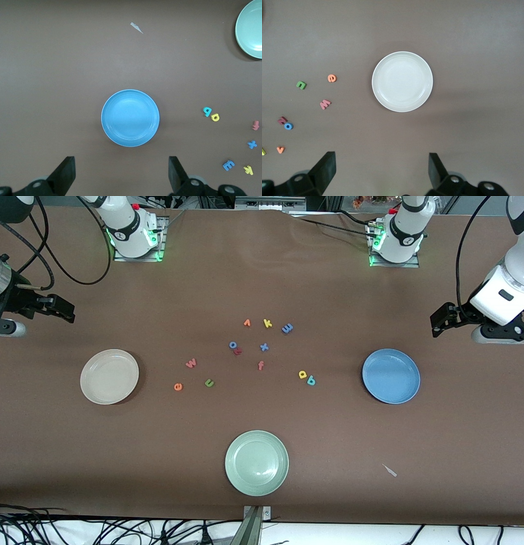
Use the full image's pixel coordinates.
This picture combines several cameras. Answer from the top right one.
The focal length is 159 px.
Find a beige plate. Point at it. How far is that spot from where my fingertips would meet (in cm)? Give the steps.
Where the fingertips would meet: at (383, 156), depth ~ 16.4 cm
Beige plate: at (402, 81), depth ~ 53.3 cm
Ahead = object depth - fingertip depth = 53.3 - 16.4 = 36.9 cm
Right of the fingertips ~ 3.8 cm
Down from the fingertips ~ -11.9 cm
Straight-line distance = sqrt(ahead**2 + right**2 + down**2) = sqrt(36.9**2 + 3.8**2 + (-11.9)**2) = 39.0 cm
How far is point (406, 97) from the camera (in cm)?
54.7
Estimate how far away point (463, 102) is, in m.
0.56
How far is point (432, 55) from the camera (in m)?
0.52
